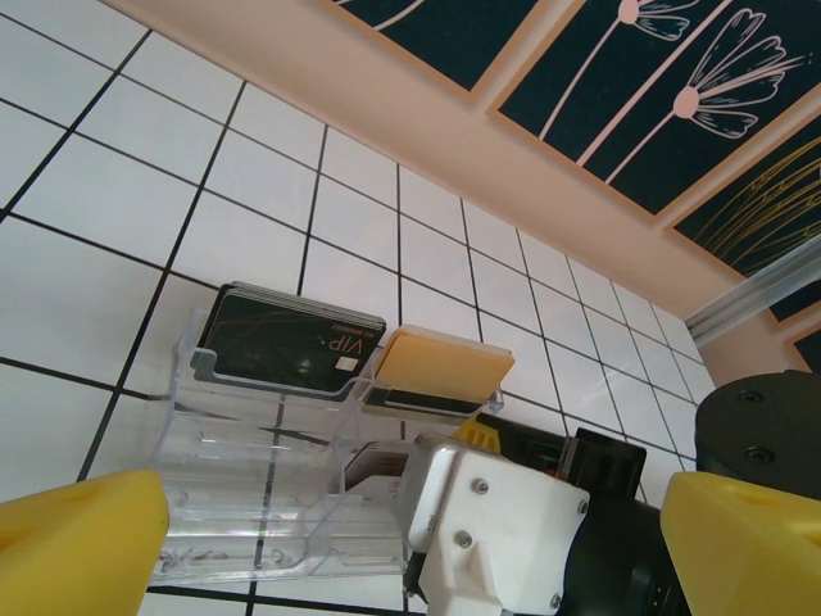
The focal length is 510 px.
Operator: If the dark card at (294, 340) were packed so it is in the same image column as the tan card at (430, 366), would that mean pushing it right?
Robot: yes
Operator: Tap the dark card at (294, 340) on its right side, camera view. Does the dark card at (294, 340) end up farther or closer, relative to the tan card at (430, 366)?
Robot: farther
